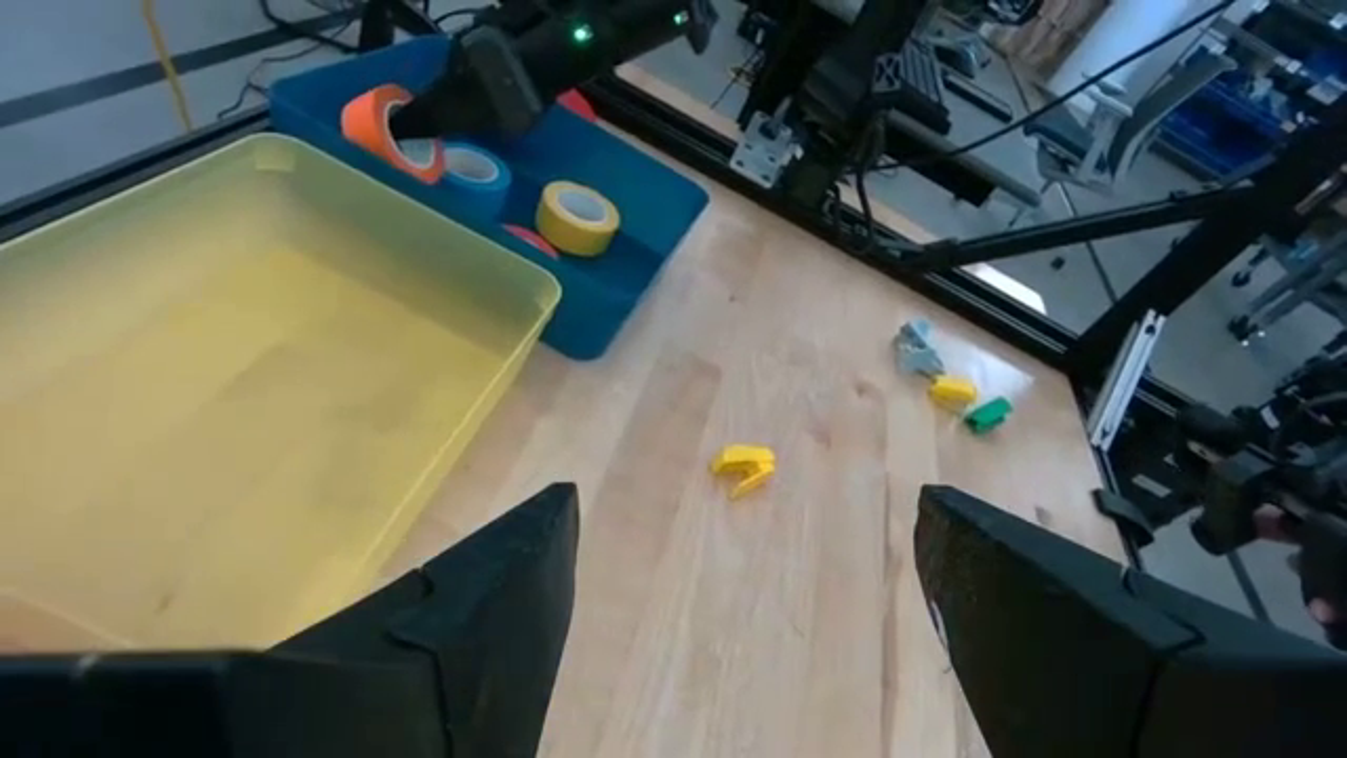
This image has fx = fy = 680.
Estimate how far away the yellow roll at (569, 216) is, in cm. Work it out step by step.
Actual size ≈ 5.8 cm
Opposite edges: (540, 202), (612, 238)
Size in the image = √((612 − 540)² + (238 − 202)²) = 80 px
Depth = focal length × actual size / size in the image = 680 × 5.8 / 80 = 49.3 cm
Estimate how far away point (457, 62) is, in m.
0.400
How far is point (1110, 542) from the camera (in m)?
0.562
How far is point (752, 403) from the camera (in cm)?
49.3
